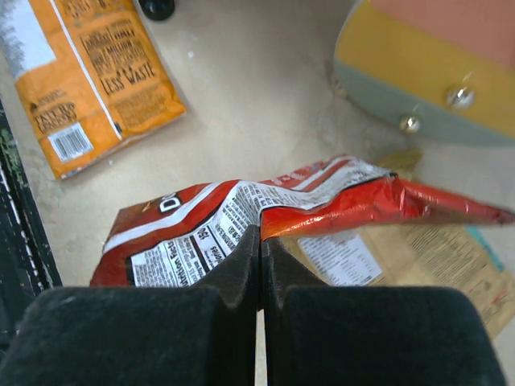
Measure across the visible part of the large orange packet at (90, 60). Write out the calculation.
Actual size ≈ 16.0 cm
Edges: (19, 96), (146, 34)
Apparent size = √((146 - 19)² + (96 - 34)²) = 141 px
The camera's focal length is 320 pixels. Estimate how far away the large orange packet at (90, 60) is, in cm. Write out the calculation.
Distance from the camera = focal length × actual size / apparent size = 320 × 16.0 / 141 = 36.3 cm
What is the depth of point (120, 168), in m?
0.377
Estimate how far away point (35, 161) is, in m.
0.370
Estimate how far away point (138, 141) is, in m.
0.380
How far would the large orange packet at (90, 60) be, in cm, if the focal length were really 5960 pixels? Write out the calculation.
Distance from the camera = focal length × actual size / apparent size = 5960 × 16.0 / 141 = 676.3 cm
